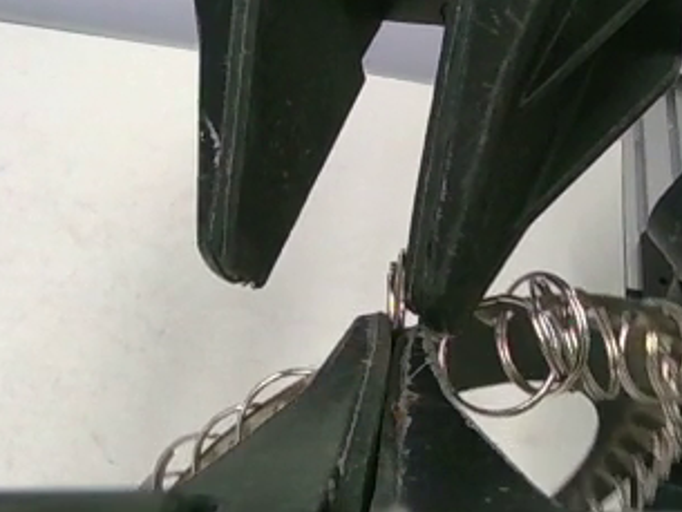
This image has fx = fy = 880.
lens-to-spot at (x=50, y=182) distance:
65.2 centimeters
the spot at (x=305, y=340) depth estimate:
55.6 centimeters
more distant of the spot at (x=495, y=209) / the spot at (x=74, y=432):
the spot at (x=74, y=432)
